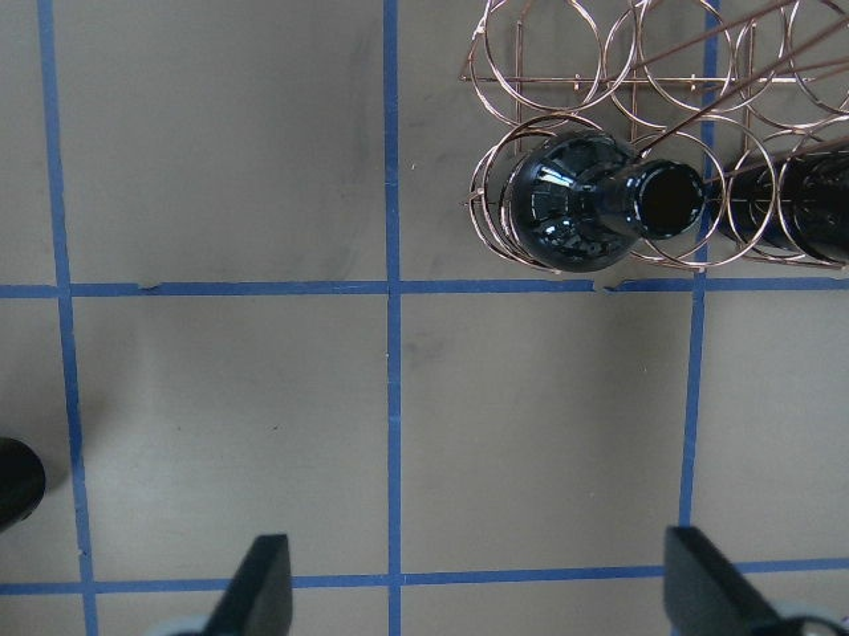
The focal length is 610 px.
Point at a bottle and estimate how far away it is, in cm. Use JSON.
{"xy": [581, 198], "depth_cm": 27.6}
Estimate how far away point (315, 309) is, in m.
0.466
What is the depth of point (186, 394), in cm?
47.0
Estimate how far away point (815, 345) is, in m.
0.487
